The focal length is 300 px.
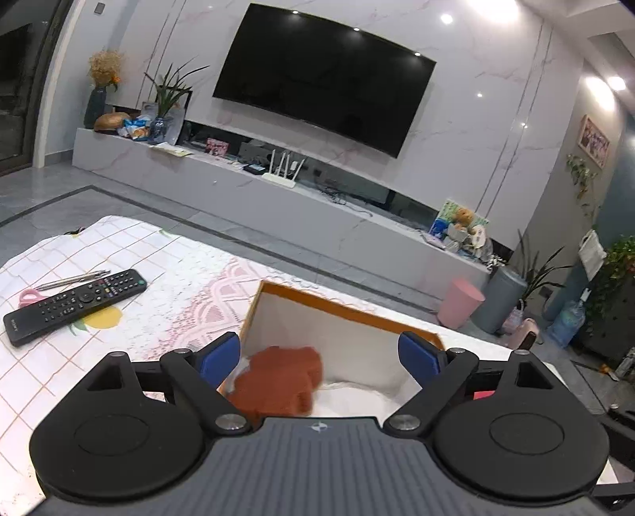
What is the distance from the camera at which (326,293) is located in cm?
56.3

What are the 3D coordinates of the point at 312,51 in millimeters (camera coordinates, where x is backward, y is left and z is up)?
(-1401, 34, 1250)

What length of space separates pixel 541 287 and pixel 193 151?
2.941 metres

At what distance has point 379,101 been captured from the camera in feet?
4.955

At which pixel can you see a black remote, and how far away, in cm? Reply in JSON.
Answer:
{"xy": [76, 303], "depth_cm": 28.0}

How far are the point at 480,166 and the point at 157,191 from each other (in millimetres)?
2125

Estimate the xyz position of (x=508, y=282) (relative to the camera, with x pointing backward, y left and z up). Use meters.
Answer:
(-1.554, -1.163, -0.098)

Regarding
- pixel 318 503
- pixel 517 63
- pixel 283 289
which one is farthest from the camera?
pixel 517 63

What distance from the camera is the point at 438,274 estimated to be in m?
1.772

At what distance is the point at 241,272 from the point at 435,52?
1.850 m

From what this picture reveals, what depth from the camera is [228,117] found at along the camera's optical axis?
1694mm

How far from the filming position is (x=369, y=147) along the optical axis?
5.660ft

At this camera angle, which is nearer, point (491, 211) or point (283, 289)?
point (283, 289)

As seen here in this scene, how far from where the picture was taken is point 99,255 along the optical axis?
391mm

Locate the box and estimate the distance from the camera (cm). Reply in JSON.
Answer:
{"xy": [341, 307], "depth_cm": 32.0}

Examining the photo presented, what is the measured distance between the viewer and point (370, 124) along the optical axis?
157.7cm

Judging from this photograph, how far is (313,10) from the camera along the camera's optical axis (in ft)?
4.430

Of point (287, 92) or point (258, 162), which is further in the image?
point (258, 162)

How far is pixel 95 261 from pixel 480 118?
2.086 m

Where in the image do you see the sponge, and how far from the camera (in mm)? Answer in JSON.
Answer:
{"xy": [280, 381], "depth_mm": 257}
